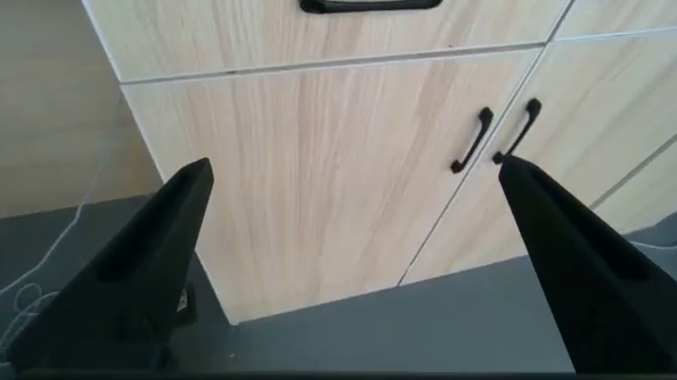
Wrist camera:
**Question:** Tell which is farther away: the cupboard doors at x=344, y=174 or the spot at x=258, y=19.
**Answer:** the cupboard doors at x=344, y=174

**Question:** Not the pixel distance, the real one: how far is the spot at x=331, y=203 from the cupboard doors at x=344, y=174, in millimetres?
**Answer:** ~76 millimetres

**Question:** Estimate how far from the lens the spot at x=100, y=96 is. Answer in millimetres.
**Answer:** ~868 millimetres

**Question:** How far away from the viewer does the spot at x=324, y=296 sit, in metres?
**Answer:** ~1.011 metres

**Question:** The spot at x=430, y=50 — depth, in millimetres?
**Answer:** ~400 millimetres

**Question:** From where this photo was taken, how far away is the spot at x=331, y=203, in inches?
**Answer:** ~23.7 inches

